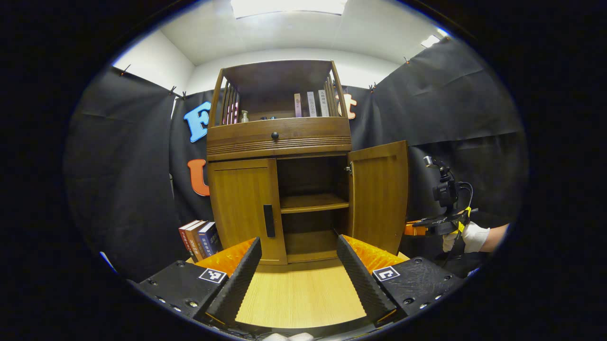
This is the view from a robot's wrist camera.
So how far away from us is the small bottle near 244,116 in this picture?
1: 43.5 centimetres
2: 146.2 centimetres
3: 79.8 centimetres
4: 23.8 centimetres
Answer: 3
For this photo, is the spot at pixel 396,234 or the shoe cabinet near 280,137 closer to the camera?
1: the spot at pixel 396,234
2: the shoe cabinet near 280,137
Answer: 1
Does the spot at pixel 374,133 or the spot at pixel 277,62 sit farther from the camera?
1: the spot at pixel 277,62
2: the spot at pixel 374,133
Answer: 2
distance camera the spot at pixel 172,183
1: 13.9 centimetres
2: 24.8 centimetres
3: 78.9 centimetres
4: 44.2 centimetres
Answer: 3
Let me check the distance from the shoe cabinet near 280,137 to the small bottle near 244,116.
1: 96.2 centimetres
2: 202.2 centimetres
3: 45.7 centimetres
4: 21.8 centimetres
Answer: 3
